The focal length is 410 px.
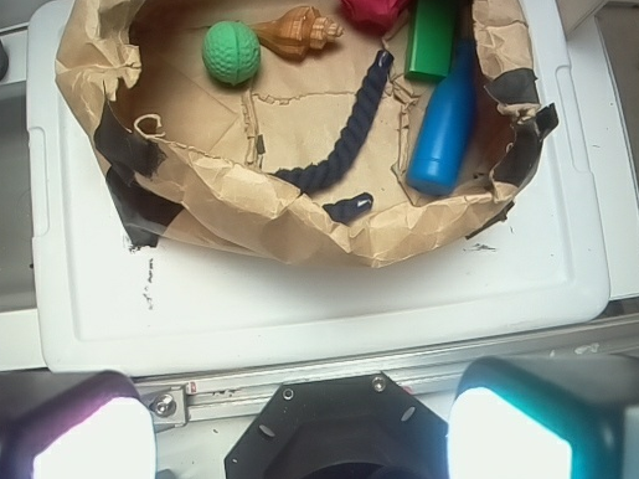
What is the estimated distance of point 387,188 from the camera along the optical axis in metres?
0.30

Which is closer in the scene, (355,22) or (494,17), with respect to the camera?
(494,17)

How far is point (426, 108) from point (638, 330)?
228 mm

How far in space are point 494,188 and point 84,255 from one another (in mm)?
263

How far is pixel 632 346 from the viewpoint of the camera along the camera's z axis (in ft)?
0.98

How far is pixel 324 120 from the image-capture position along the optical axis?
0.30 metres

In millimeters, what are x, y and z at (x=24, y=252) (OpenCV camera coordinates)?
(-215, 9, 277)

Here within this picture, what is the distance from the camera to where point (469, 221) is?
0.19m

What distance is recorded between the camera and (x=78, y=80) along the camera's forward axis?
0.19 m

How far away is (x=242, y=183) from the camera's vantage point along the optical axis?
0.18 meters

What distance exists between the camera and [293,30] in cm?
28.6

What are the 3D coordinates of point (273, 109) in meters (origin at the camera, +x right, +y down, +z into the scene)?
(-0.033, -0.095, 0.300)

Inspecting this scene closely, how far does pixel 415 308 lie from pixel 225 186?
0.554 feet

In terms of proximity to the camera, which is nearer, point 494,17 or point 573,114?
point 494,17

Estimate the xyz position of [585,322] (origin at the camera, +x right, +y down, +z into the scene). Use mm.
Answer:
(190, 59, 293)

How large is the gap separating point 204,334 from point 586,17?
1.159 feet

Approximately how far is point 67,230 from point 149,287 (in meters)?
0.07

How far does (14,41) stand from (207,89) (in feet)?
0.55

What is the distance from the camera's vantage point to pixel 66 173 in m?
0.28

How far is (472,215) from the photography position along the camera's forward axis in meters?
0.19
